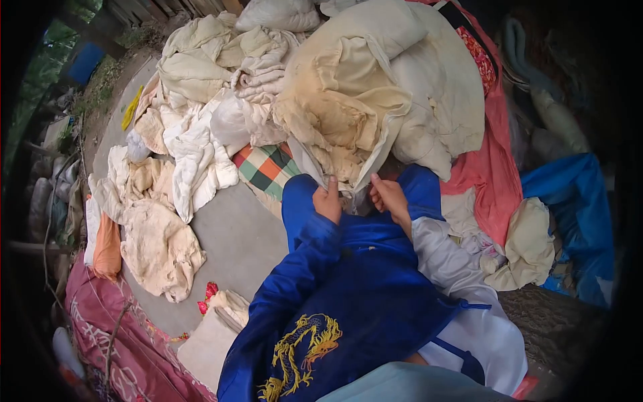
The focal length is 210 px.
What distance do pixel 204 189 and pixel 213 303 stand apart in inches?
29.39

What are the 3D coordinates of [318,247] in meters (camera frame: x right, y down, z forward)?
(0.003, 0.132, 0.464)

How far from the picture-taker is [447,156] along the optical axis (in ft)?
2.00

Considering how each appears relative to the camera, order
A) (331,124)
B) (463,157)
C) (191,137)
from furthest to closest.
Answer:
(191,137) → (463,157) → (331,124)

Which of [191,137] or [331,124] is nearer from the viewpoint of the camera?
[331,124]

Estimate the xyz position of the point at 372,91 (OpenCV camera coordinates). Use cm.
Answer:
(15.9, -28.6, 52.6)

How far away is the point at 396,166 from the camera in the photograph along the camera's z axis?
0.88 meters

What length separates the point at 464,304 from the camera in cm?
20.7

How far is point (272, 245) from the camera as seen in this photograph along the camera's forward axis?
3.744ft

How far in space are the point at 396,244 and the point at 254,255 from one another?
88.2 centimetres

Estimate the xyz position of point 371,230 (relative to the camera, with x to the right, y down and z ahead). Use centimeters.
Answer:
(15.7, 11.5, 58.1)

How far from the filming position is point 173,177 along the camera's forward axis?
111.1 cm

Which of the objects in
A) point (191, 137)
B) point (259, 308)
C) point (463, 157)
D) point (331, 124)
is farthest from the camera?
point (191, 137)

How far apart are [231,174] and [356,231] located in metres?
0.90

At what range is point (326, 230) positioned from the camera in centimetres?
47.7

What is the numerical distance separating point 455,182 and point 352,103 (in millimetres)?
769

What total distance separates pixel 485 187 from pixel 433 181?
0.65m

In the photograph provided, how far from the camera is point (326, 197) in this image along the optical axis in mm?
496

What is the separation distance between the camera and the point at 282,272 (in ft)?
1.49

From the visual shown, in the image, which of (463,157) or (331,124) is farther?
(463,157)

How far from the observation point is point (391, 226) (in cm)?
59.0

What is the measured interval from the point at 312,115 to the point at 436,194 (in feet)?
1.45
